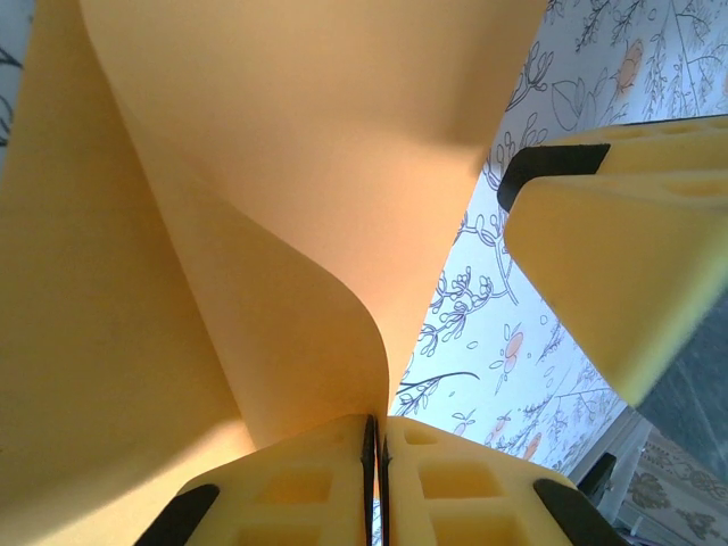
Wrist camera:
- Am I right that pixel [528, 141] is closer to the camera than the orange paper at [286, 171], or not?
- No.
